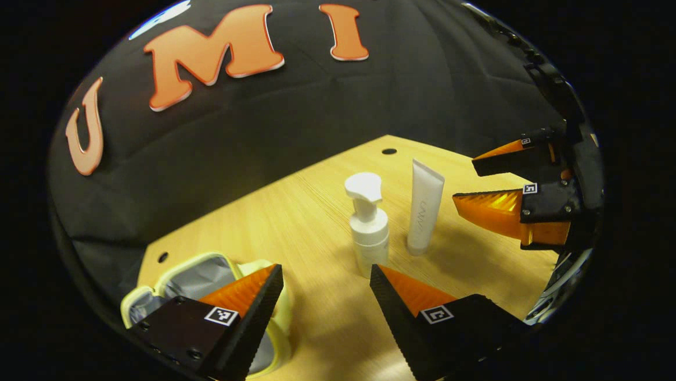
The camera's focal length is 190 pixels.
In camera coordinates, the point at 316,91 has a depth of 49 centimeters.
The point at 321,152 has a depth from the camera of 63 centimeters.
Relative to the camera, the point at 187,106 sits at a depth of 30 centimeters.
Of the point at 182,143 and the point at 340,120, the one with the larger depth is the point at 340,120.
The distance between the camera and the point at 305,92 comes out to 48 centimeters.
